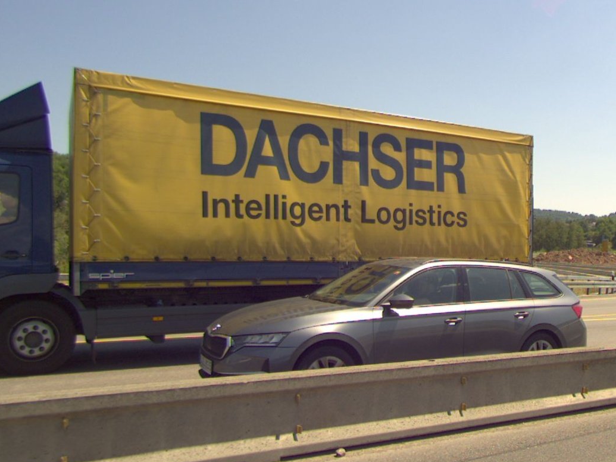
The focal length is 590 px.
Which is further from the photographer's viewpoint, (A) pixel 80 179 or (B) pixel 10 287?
(A) pixel 80 179

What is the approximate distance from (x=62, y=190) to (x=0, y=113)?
1.03m

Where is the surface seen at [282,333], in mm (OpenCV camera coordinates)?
(-218, 909, 5498)

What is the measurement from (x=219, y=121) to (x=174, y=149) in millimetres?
711

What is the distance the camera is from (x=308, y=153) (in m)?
8.77

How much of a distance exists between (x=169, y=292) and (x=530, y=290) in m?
5.02

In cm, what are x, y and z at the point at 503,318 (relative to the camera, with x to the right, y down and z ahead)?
(216, 92, 621)

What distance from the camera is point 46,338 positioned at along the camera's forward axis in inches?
302

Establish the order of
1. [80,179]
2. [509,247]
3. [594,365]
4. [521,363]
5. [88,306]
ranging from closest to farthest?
[521,363]
[594,365]
[88,306]
[80,179]
[509,247]

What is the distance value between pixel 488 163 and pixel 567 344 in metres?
4.21

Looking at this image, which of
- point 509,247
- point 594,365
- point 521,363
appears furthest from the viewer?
point 509,247

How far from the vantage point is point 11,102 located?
764cm

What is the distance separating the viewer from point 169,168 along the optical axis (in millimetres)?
8062

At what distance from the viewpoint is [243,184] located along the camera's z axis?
8.41 m

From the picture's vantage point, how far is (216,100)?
8390mm

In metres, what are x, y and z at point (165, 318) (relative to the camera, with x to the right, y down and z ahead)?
(-1.82, 1.11, 8.07)

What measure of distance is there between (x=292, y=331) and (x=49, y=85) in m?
4.35

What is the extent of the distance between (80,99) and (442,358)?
6.67 meters

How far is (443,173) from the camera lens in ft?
31.6

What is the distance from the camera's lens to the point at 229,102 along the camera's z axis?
845 cm

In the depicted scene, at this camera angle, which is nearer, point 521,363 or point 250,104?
point 521,363

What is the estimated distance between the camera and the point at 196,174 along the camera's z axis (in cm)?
821
